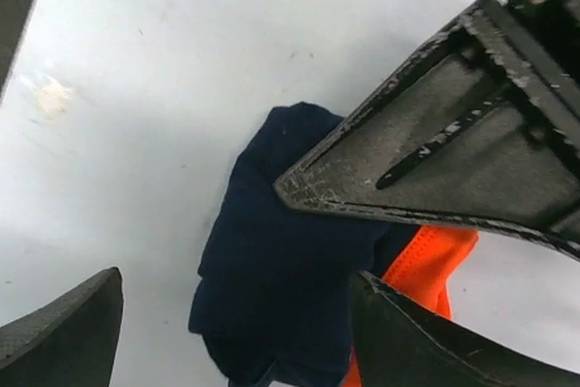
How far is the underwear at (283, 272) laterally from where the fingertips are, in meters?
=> It's 0.018 meters to the right.
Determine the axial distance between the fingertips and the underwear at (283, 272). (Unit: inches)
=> Looks like 0.7 inches.
